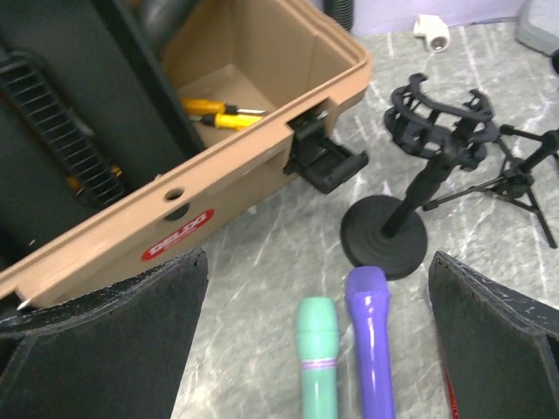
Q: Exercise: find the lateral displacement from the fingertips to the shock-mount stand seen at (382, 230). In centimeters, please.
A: 6.2 right
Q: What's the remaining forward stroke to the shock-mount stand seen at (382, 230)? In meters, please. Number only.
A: 0.187
